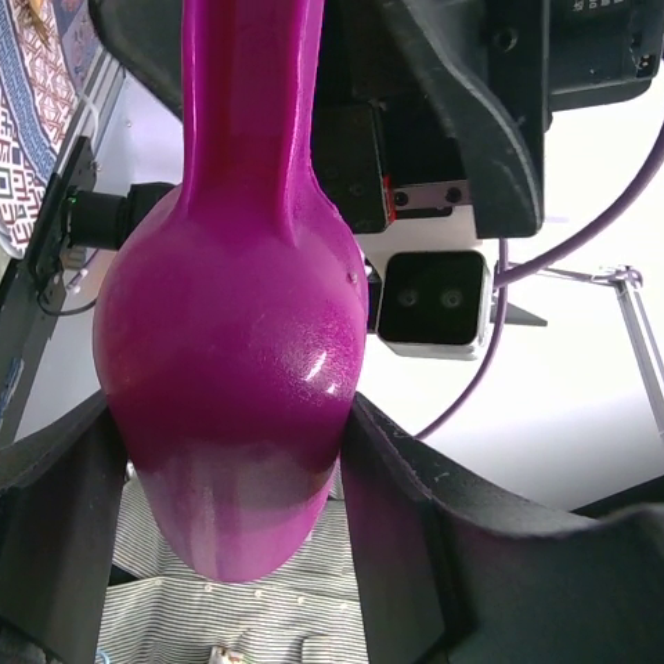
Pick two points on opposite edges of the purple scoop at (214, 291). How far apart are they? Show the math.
Actual size ≈ 5.2 cm
Edge pixels: (101, 291), (365, 291)
Size in the image = 365 - 101 = 264 px
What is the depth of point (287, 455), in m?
0.111
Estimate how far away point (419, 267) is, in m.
0.230
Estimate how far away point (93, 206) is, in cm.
58.0
